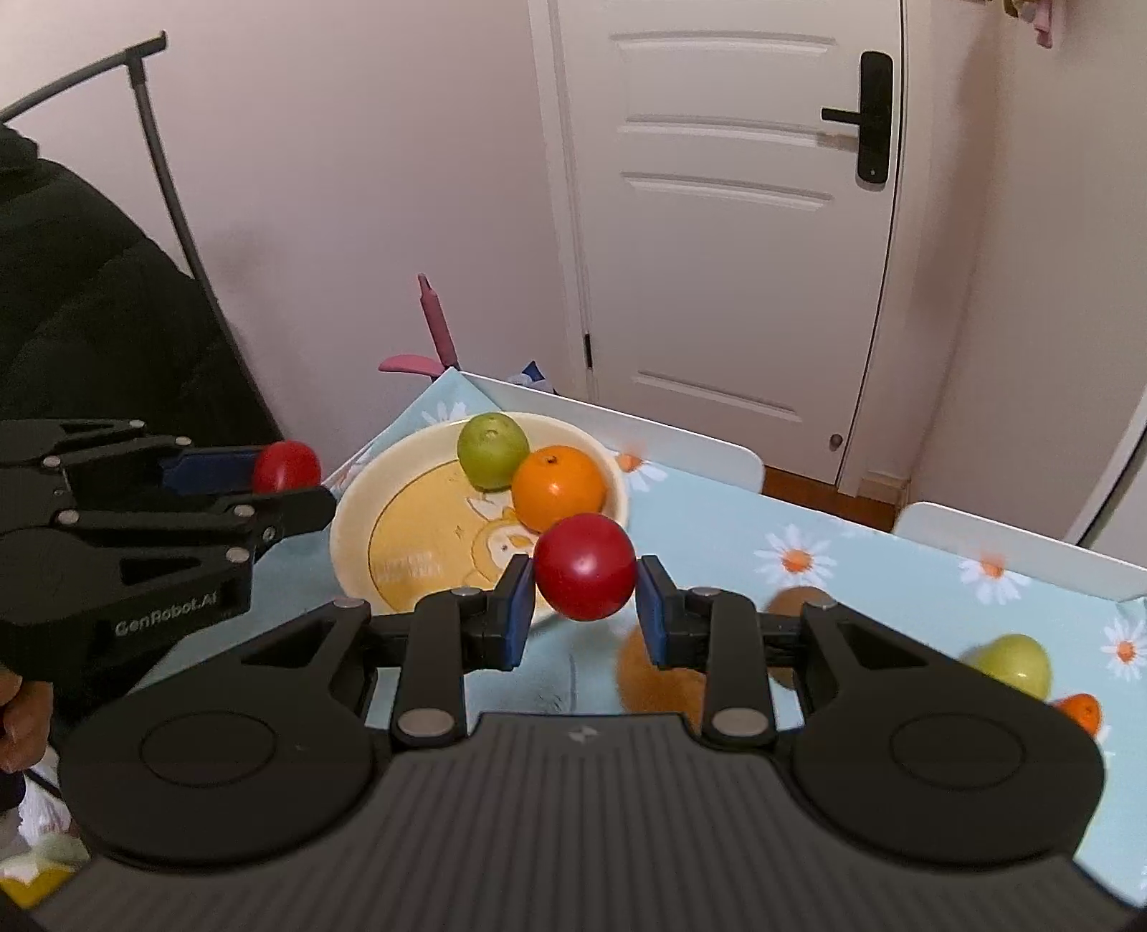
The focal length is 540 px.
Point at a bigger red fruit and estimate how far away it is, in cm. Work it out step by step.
Location: (583, 561)
Endpoints: (567, 517), (603, 617)
Apparent size = √((603 - 567)² + (617 - 517)²) = 106 px
Physical size ≈ 2.8 cm
Distance from the camera = focal length × physical size / apparent size = 540 × 2.8 / 106 = 14.3 cm
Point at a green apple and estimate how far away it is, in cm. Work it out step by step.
Location: (492, 441)
Endpoints: (470, 481), (510, 417)
Apparent size = √((510 - 470)² + (481 - 417)²) = 75 px
Physical size ≈ 5.4 cm
Distance from the camera = focal length × physical size / apparent size = 540 × 5.4 / 75 = 38.9 cm
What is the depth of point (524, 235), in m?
1.245
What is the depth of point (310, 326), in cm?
80.5
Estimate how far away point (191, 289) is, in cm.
50.8
